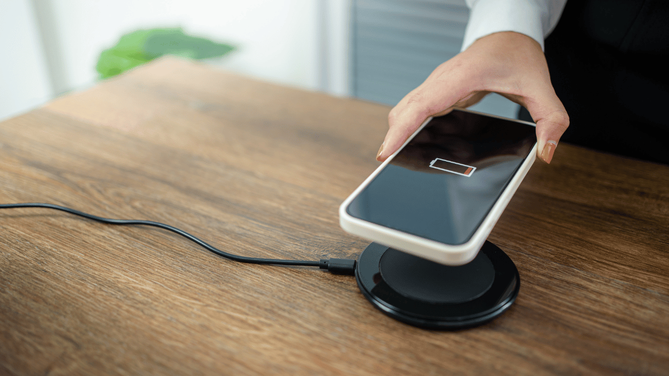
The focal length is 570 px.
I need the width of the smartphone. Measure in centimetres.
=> Approximately 7.5 cm.
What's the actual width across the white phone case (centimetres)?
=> Approximately 6.8 cm.
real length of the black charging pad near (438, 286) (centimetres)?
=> Approximately 9.3 cm.
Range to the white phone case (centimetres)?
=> Approximately 28.0 cm.
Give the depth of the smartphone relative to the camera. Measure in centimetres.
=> Approximately 33.0 cm.
